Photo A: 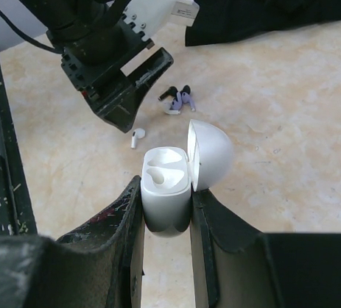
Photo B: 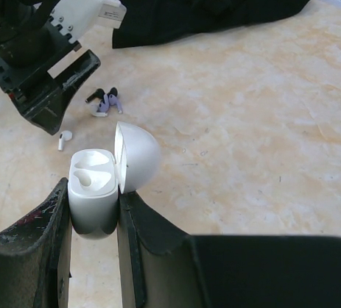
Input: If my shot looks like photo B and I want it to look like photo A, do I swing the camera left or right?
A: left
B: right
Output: A
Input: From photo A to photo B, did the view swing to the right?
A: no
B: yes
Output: B
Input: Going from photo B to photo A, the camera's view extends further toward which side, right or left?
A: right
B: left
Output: B
